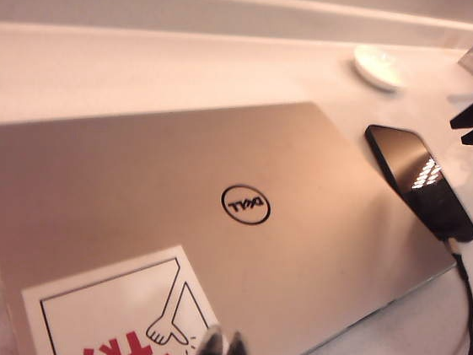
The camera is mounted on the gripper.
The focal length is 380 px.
Lining my fingers up with the laptop near (196, 193) takes a sideways move of 0.04 metres to the left.
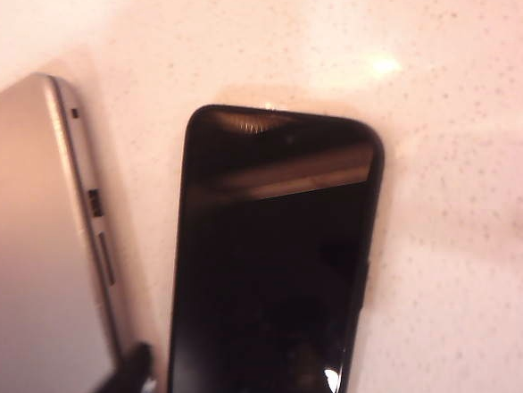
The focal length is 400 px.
Lining my fingers up with the phone takes a sideways move of 0.01 metres to the right.
